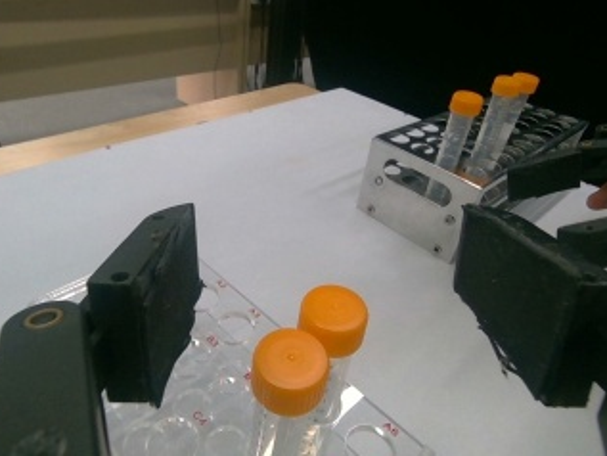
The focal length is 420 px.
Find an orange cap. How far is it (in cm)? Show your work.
Position in the image: (290, 359)
Edges: (278, 412), (299, 330)
Size in the image = sqrt((299 - 278)^2 + (412 - 330)^2) = 85 px
True size ≈ 2.1 cm
Depth = focal length * true size / size in the image = 420 * 2.1 / 85 = 10.4 cm
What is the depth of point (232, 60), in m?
1.824
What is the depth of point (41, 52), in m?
1.368
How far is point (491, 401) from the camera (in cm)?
24.1
